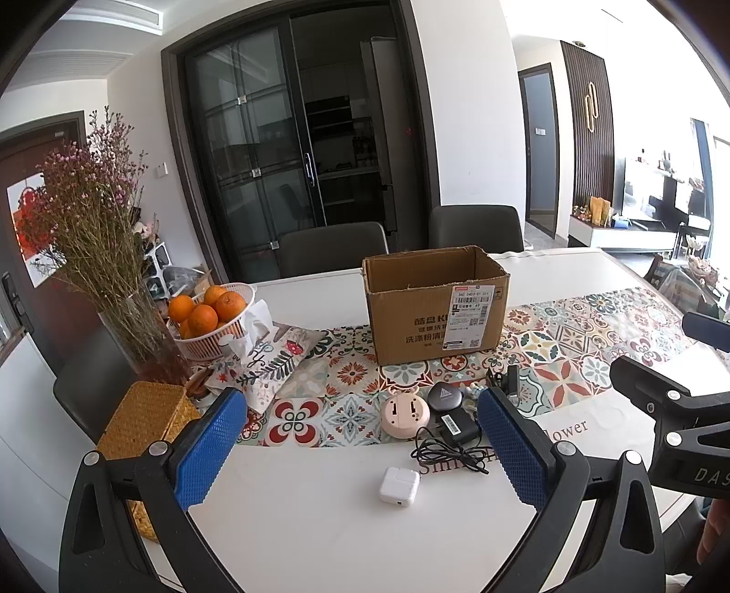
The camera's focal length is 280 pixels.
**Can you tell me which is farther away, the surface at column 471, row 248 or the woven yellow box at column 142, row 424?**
the surface at column 471, row 248

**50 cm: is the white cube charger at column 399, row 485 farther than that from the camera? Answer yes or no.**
no

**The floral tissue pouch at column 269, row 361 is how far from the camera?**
47 cm

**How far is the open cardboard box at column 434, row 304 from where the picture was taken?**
44 cm

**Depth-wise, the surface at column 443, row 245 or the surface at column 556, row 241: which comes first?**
the surface at column 443, row 245

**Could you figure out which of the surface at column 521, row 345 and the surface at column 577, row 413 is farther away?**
the surface at column 521, row 345

